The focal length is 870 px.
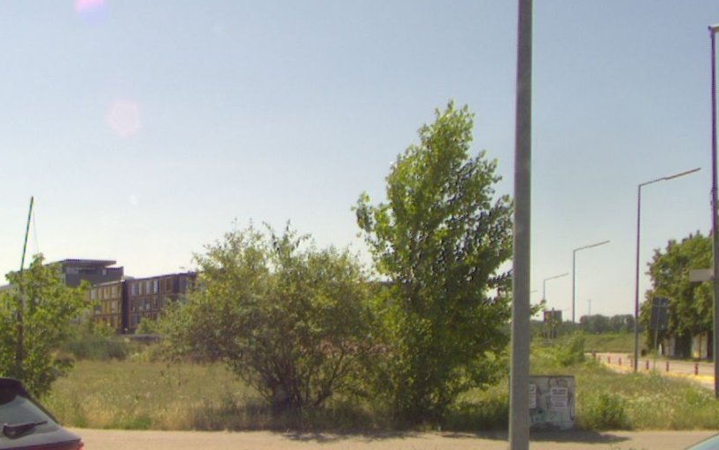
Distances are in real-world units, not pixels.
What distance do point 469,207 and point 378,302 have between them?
2601mm

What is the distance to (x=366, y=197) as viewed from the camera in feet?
59.5

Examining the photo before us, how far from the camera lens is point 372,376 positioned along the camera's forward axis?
58.6 ft

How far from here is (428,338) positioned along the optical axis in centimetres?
1724

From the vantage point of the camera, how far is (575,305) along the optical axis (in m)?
67.0

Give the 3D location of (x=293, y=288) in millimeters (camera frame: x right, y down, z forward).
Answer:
(-1256, 1144, 16703)

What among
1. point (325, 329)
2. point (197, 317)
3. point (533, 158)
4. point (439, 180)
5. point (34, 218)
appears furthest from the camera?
point (34, 218)

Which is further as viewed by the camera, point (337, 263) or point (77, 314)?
point (77, 314)

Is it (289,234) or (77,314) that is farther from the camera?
(77,314)

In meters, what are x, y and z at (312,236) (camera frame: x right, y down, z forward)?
(-1.03, 0.23, 18.95)

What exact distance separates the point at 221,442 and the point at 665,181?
31.1 meters

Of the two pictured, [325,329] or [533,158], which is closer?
[533,158]

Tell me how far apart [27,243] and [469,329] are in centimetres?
1043

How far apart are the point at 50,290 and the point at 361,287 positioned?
24.8ft

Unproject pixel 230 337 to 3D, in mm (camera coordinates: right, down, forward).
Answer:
(-2707, 2259, 18313)

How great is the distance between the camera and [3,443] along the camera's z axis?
4.53 m

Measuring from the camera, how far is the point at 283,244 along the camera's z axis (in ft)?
60.4

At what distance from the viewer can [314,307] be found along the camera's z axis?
54.9 feet

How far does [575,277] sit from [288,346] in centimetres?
5329

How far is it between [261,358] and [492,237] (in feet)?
16.4

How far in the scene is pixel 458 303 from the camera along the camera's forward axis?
1756 cm

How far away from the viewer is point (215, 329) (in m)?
18.8

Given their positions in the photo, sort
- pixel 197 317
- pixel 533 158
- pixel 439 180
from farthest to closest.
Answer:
pixel 439 180
pixel 197 317
pixel 533 158
